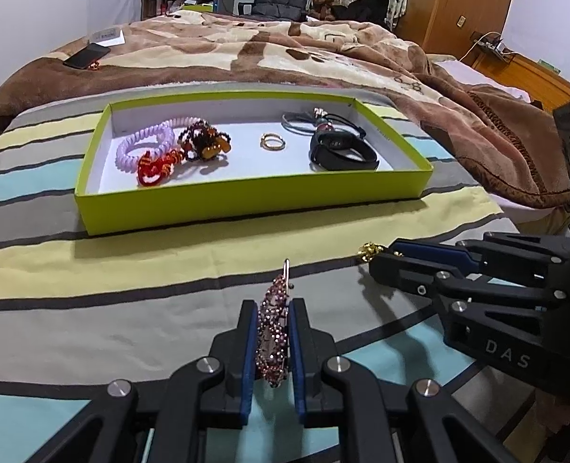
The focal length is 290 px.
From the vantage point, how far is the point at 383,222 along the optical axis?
0.719 feet

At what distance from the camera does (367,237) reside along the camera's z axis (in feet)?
0.671

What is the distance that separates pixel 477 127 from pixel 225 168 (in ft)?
2.760

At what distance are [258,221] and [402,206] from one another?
0.127 m

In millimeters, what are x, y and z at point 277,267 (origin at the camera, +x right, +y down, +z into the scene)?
(-4, 22, 172)

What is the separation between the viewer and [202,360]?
0.078 meters

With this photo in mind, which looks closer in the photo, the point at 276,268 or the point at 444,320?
the point at 444,320

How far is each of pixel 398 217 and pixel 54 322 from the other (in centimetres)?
25.2

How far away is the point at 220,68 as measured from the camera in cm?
62.3

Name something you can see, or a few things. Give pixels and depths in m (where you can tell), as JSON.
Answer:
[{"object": "sparkly pink hair clip", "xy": [273, 336], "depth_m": 0.118}, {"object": "black wristband", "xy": [342, 150]}, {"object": "brown blanket", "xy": [275, 49], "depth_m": 0.777}, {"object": "black phone", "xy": [86, 56], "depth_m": 0.569}, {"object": "pale purple coil band", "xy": [143, 141]}, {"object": "red braided band", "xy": [155, 165]}]

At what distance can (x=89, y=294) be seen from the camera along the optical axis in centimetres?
13.5

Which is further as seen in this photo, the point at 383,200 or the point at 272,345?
the point at 383,200

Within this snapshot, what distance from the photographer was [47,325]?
0.375 feet

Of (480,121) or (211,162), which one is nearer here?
(211,162)

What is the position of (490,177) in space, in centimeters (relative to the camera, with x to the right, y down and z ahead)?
(47.0, -12.4, 53.8)

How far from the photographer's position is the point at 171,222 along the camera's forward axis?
178mm

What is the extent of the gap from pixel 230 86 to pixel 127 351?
0.353 meters

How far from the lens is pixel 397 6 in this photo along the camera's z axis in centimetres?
180.5
